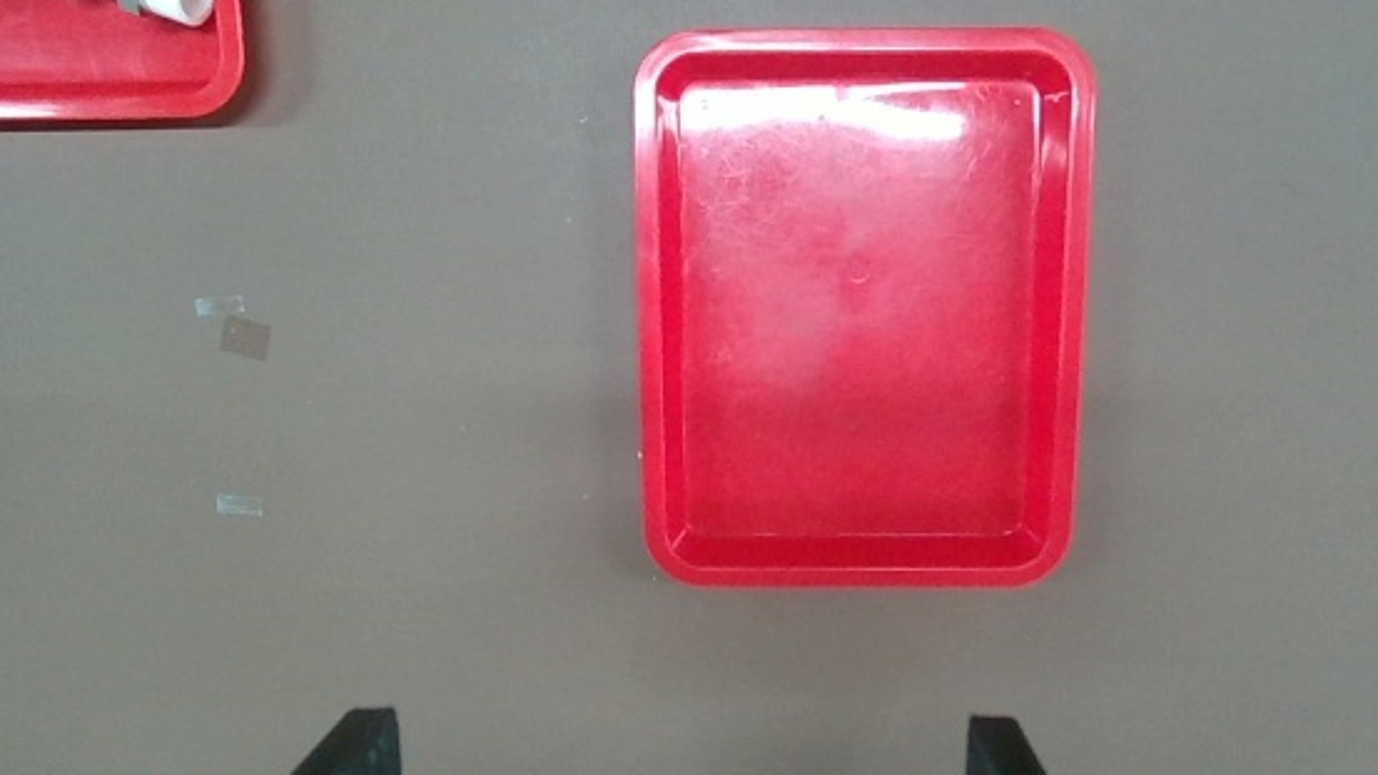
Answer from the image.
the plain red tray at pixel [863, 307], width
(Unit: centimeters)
The plain red tray at pixel [863, 307] is roughly 26.3 centimeters across.
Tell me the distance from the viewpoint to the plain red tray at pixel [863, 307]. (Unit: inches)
In this image, the depth of the plain red tray at pixel [863, 307] is roughly 23.5 inches.
